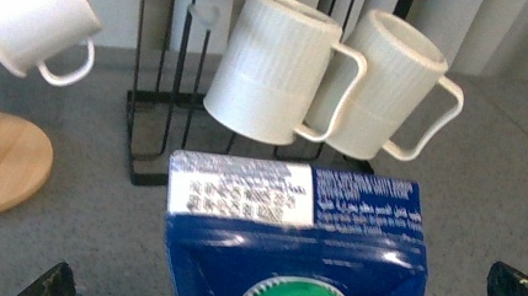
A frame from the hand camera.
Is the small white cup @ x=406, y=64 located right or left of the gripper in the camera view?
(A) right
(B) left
(A) right
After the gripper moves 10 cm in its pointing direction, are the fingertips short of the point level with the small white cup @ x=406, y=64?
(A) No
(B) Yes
(B) Yes
